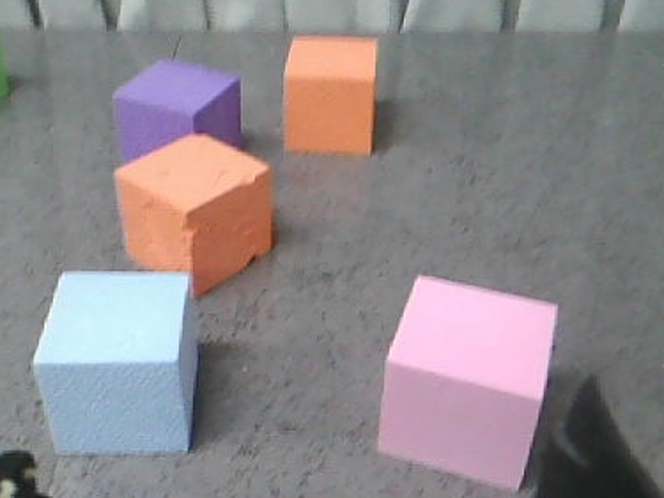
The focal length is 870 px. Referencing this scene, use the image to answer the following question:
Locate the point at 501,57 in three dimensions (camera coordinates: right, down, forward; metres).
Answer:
(0.139, -0.157, 0.735)

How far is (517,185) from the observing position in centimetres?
57.4

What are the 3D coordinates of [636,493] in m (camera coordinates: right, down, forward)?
(0.033, 0.026, 0.096)

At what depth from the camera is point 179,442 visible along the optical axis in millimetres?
383

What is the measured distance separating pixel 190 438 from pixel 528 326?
0.518ft

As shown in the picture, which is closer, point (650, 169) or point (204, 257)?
point (204, 257)

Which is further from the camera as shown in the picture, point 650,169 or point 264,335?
point 650,169

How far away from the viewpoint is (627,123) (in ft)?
2.121

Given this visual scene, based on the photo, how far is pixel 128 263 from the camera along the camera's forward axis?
49.6 centimetres

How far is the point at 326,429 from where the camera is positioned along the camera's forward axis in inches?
15.86

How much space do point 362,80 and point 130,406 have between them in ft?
0.935

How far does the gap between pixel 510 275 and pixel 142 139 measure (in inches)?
9.50

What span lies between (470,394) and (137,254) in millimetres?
225

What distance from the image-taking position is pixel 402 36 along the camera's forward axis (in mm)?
770

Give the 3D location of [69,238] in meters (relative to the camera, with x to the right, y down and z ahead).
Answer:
(-0.157, -0.006, 0.513)

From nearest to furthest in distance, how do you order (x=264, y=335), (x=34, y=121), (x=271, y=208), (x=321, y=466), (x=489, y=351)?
(x=489, y=351) → (x=321, y=466) → (x=264, y=335) → (x=271, y=208) → (x=34, y=121)

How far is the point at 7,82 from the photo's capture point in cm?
67.7

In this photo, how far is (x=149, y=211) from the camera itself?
46.1cm

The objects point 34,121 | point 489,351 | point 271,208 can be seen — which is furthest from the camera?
point 34,121

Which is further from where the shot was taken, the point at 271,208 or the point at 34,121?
the point at 34,121

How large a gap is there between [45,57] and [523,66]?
392 millimetres

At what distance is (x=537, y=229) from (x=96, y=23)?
452mm

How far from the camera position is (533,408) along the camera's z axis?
1.137 feet
